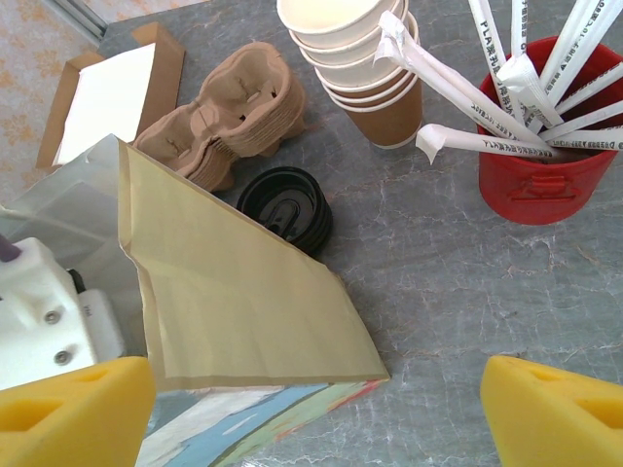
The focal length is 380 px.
If this photo were printed as a transparency, would the red cup seen at x=532, y=194 appear on the right or left when viewed face-down?
Answer: left
Which way, left or right in the camera view, would the white strip seen at x=433, y=136 need to slide to close the horizontal gap with the red cup seen at x=532, y=194?
Answer: right
